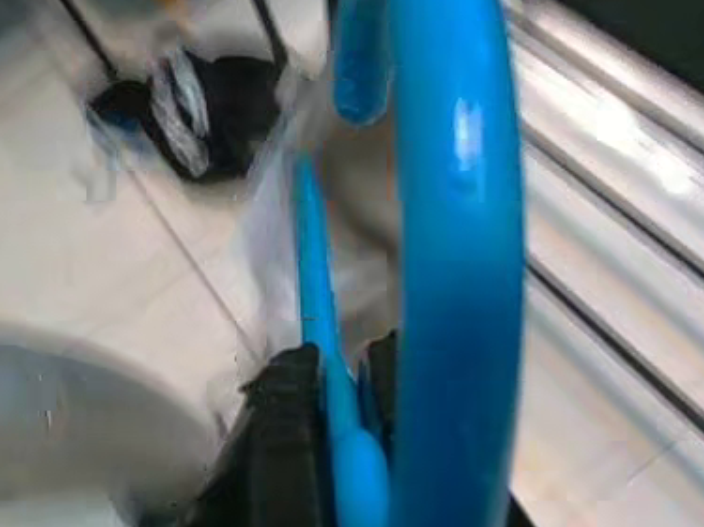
the point at column 107, row 59 depth value:
49 inches
the bright blue hook seen at column 427, row 237 depth value:
2 inches
the point at column 6, row 452 depth value:
14 inches
the point at column 85, row 179 depth value:
45 inches
the point at column 691, row 278 depth value:
34 inches
the point at column 618, row 145 depth value:
38 inches
